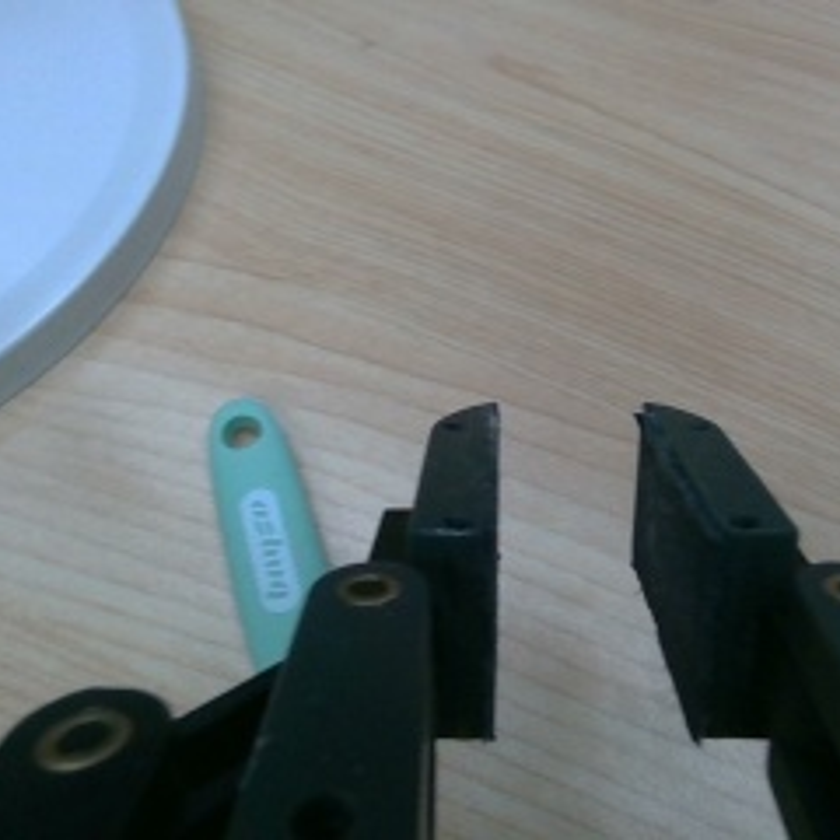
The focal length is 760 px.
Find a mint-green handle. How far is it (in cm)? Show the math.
Location: (267, 526)
Edges: (225, 539), (310, 518)
Size in pixels = sqrt((310 - 225)**2 + (539 - 518)**2) = 88 px
Real size ~ 1.6 cm
Depth = focal length * real size / size in pixels = 760 * 1.6 / 88 = 13.8 cm
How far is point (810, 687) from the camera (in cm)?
6.7
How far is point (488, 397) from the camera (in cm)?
16.7
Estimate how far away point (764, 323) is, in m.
0.180
